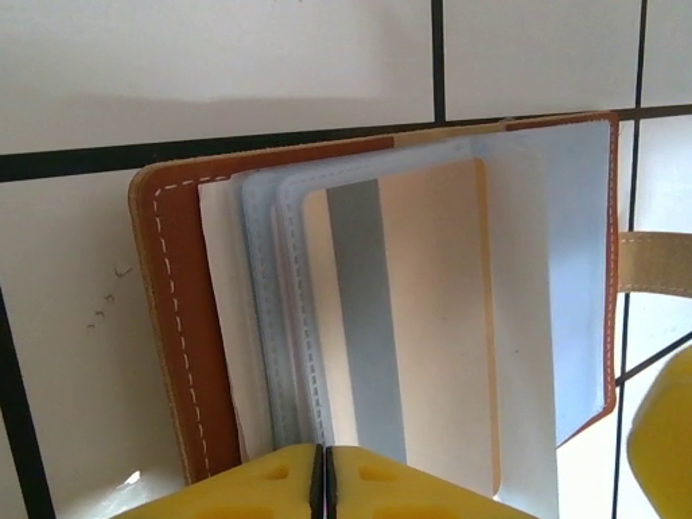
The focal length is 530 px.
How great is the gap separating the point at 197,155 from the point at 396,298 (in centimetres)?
4.6

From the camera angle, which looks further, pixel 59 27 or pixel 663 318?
pixel 663 318

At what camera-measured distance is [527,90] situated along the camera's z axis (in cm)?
15.0

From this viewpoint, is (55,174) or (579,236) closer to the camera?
(55,174)

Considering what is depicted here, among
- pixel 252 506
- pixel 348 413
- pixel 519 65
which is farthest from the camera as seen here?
pixel 519 65

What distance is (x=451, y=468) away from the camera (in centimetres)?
12.5

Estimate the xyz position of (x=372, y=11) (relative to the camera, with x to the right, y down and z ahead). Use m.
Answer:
(0.005, -0.052, 0.114)

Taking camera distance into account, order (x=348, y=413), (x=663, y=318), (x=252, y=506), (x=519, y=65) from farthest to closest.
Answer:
(x=663, y=318)
(x=519, y=65)
(x=348, y=413)
(x=252, y=506)

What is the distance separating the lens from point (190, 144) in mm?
93

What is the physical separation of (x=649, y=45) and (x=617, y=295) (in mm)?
87

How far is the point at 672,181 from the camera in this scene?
0.705 ft

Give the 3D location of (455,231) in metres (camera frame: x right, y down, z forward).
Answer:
(0.023, -0.006, 0.115)

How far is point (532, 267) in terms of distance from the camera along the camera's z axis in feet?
0.435

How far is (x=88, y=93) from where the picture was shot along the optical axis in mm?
82

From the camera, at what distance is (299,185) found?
0.085 meters

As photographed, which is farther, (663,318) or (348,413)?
(663,318)

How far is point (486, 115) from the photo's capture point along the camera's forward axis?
0.463 ft

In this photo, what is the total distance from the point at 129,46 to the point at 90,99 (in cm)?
1.1

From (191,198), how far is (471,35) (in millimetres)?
89

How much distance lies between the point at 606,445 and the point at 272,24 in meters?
0.199

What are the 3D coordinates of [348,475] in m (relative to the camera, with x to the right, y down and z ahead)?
(0.000, 0.031, 0.077)

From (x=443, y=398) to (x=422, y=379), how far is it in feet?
0.034

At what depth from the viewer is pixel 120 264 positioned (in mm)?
88
